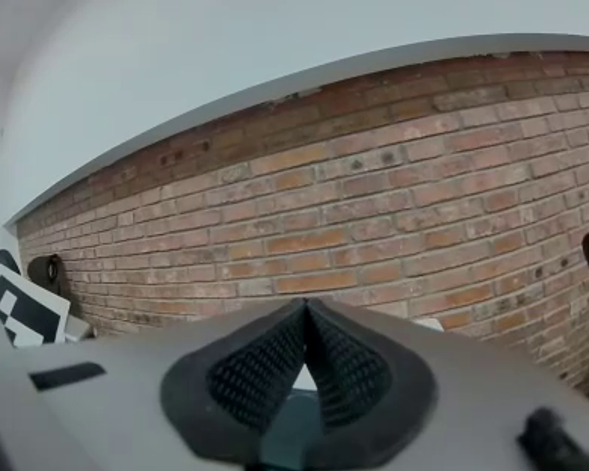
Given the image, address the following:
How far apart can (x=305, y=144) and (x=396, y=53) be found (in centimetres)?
32.9

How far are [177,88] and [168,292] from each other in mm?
696

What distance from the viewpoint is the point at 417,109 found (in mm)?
492

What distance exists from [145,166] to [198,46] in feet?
1.60

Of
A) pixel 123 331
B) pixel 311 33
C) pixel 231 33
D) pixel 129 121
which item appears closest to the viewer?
pixel 311 33

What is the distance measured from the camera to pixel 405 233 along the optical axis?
55.6cm

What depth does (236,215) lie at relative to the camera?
678 millimetres

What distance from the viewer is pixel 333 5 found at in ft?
1.25

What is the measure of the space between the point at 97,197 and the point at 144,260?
43.2 centimetres

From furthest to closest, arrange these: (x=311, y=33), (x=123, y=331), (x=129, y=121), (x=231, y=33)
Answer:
(x=123, y=331)
(x=129, y=121)
(x=231, y=33)
(x=311, y=33)

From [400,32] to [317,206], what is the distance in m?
0.48

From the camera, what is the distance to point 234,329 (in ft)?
0.25

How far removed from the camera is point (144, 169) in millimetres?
766

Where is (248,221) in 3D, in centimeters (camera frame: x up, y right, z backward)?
(4.0, -13.6, -66.9)

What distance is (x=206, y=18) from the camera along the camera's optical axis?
18.67 inches

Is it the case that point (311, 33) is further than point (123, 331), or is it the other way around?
point (123, 331)

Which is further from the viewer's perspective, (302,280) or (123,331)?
(123,331)

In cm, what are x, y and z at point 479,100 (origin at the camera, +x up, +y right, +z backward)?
(34.5, 50.8, -43.8)

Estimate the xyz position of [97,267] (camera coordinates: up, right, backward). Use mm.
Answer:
(-198, -957, -946)

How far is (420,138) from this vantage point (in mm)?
506

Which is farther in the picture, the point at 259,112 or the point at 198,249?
the point at 198,249

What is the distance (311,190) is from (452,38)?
1.717ft

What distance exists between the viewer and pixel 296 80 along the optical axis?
471 millimetres
